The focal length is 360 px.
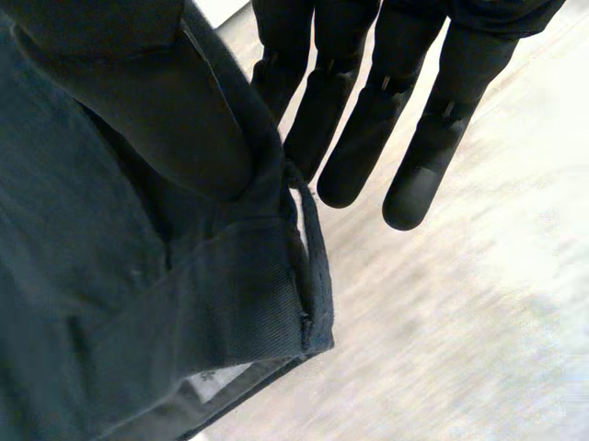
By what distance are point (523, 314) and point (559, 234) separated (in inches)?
5.43

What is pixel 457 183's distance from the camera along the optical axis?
2.054ft

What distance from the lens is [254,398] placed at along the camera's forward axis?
0.612m

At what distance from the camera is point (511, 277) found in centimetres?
56.5

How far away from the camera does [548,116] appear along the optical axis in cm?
60.8

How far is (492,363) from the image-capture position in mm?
542

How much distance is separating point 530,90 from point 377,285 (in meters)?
0.433

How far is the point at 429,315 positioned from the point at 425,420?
0.509 feet

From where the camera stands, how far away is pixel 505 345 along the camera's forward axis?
54.3 centimetres

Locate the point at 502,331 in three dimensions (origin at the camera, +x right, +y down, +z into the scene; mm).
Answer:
(323, 174, 549)

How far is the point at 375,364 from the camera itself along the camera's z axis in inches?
22.93

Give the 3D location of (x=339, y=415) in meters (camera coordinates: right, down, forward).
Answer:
(0.076, 0.317, 0.574)

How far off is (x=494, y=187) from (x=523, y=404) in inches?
13.10

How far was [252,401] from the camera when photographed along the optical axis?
2.005 feet
